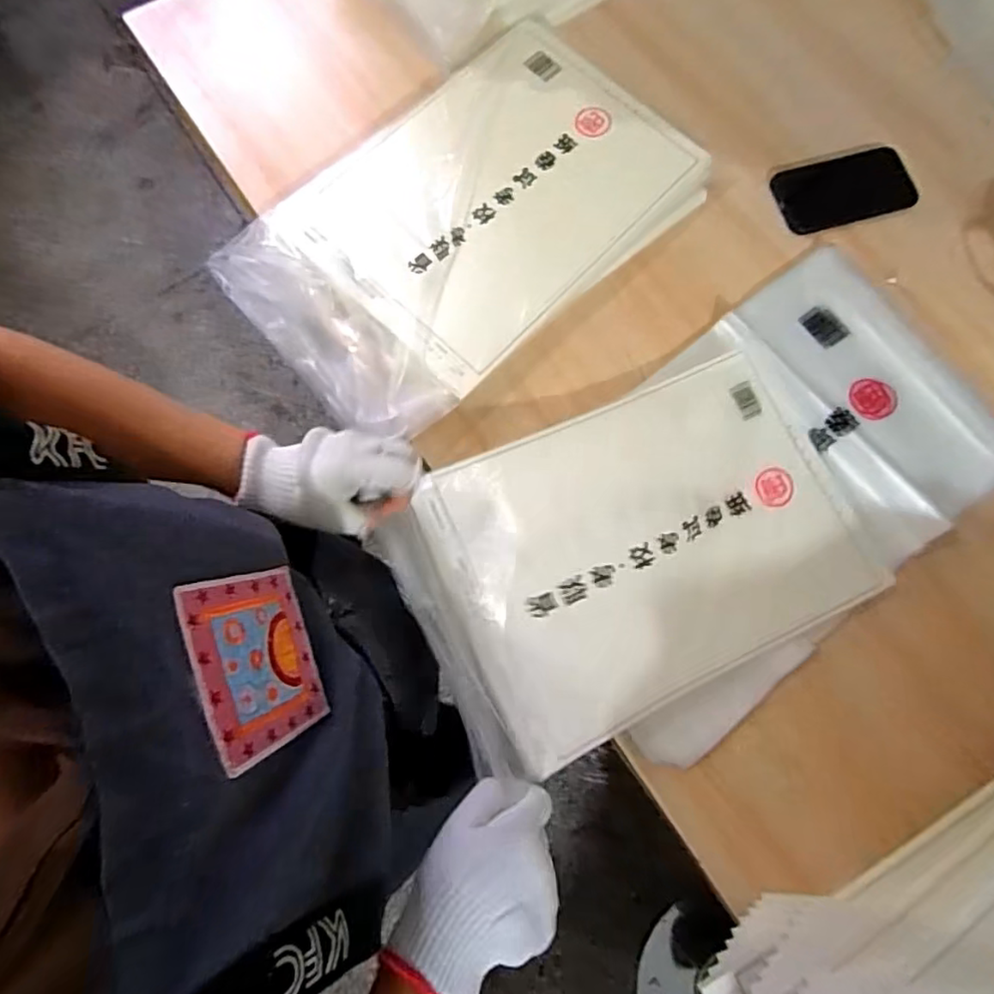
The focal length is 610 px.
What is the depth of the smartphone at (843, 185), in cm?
66.0
